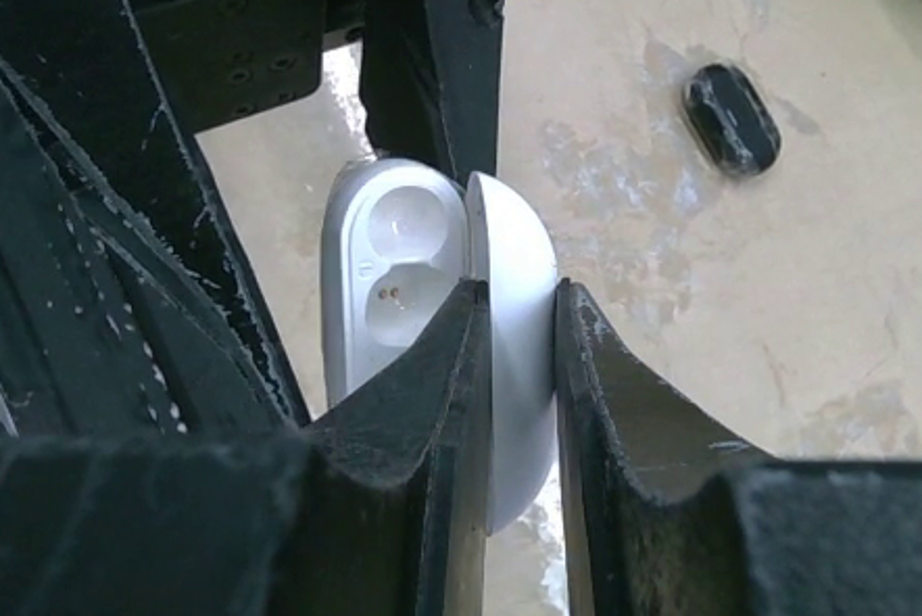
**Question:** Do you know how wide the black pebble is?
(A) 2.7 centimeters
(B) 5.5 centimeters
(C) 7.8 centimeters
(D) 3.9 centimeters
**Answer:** D

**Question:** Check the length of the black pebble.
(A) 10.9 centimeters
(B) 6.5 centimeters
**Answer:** B

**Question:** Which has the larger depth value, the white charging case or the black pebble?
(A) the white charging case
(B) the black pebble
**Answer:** B

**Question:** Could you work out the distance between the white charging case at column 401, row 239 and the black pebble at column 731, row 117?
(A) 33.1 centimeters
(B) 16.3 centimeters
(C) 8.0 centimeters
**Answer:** A

